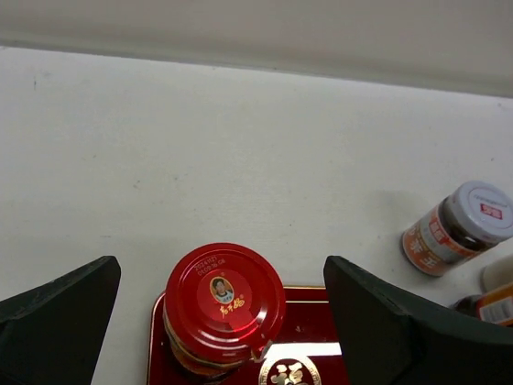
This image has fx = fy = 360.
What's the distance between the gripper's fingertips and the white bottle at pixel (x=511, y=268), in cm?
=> 36.8 cm
